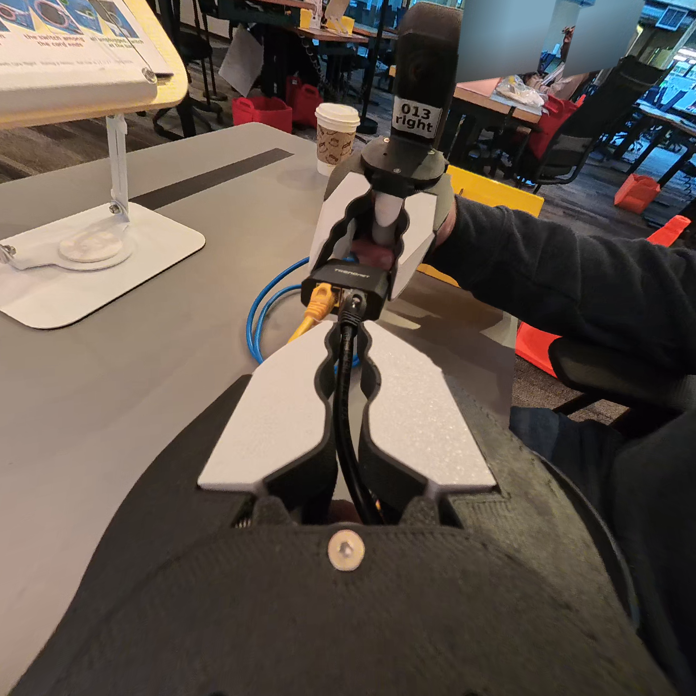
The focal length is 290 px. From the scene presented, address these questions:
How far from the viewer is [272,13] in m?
2.034

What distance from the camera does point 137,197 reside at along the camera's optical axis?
1.521ft

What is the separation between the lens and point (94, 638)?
4.0 centimetres

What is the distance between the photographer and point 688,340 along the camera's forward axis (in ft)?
0.954

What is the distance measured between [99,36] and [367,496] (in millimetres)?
451

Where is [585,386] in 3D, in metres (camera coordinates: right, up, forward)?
(0.241, -0.040, 0.297)

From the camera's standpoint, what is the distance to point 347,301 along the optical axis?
152 mm

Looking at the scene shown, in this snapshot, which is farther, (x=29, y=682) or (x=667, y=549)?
(x=667, y=549)

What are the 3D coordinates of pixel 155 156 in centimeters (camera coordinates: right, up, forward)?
(-37.1, 36.9, 56.2)

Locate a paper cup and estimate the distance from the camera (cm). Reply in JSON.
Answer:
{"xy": [335, 133], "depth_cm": 58.2}

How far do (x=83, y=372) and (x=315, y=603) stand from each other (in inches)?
12.96

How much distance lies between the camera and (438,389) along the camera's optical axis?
0.088m

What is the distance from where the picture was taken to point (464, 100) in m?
1.405

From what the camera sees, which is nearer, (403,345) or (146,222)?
(403,345)

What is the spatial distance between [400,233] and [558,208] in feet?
12.062

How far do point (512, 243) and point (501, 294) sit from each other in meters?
0.061

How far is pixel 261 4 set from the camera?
200.2 centimetres

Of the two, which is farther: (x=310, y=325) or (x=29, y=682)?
(x=310, y=325)

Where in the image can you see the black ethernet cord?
(346, 377)
